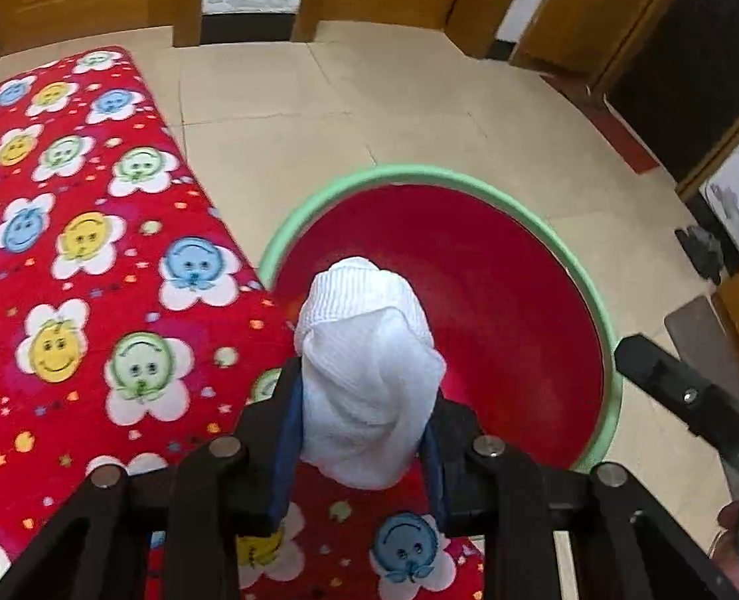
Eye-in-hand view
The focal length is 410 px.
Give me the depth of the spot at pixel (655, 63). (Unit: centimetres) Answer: About 166.8cm.
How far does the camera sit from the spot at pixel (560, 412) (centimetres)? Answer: It's about 26.6cm away.
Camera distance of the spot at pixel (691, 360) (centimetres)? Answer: About 109.6cm.
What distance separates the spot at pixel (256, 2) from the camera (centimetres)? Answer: Looks like 110.1cm.
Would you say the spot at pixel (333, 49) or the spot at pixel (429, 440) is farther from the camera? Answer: The spot at pixel (333, 49), it's more distant.
